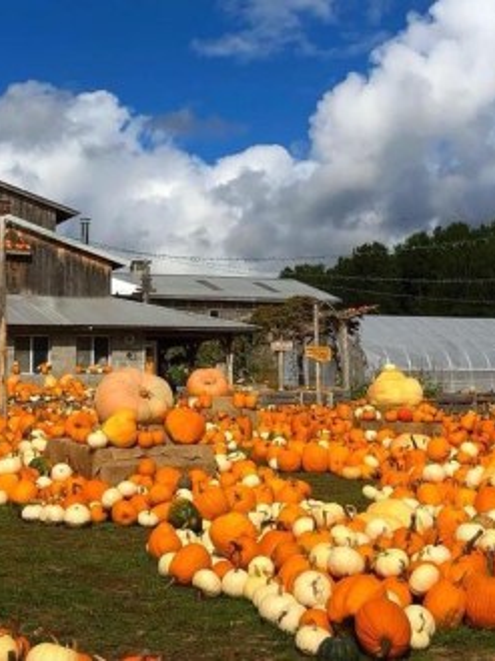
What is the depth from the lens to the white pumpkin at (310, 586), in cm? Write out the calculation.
Edge pixels: (291, 589), (332, 589)
Physical span across the view ≈ 24.0 cm
Span in the image = 332 - 291 = 41 px
Focal length ≈ 920 px
Distance = focal length × physical span / span in the image = 920 × 24.0 / 41 = 538.5 cm
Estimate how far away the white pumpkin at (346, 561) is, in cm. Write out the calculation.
Edge pixels: (326, 561), (365, 561)
Physical span across the view ≈ 24.4 cm
Span in the image = 365 - 326 = 39 px
Distance = focal length × physical span / span in the image = 920 × 24.4 / 39 = 575.6 cm
